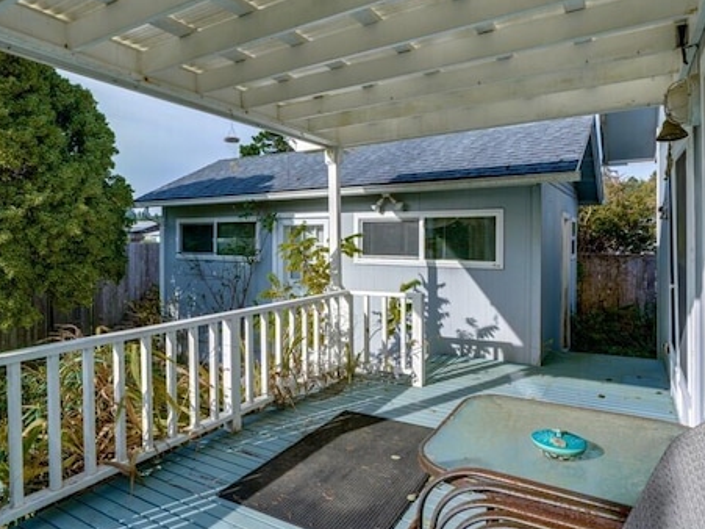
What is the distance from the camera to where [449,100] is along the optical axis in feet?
15.1

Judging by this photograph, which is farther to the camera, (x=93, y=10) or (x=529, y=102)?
(x=529, y=102)

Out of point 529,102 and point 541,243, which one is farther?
point 541,243

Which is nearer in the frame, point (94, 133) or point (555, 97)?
point (555, 97)

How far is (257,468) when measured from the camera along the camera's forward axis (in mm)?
3333

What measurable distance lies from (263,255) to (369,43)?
566 cm

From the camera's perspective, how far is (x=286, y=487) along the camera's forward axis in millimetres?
3081

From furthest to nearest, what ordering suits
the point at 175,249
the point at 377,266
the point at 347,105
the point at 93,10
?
1. the point at 175,249
2. the point at 377,266
3. the point at 347,105
4. the point at 93,10

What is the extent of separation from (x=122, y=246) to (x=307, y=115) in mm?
4930

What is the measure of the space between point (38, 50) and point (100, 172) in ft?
15.7

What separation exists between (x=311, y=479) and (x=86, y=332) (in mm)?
7361

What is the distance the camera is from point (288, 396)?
4606 millimetres

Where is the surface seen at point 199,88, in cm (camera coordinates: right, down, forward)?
(-130, -148, 390)

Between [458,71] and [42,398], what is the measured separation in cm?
464

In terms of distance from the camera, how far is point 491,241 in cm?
668

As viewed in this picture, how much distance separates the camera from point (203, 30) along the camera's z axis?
121 inches

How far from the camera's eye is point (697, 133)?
10.5ft

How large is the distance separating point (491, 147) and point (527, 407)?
18.0 ft

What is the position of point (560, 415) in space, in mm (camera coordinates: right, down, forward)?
(1008, 740, 2556)

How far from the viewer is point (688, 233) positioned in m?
3.66

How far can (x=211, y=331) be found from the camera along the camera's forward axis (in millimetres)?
3826

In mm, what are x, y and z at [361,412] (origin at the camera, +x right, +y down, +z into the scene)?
(64, 1340, 4493)

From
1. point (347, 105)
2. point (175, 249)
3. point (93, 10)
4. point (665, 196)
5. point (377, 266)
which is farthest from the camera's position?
point (175, 249)
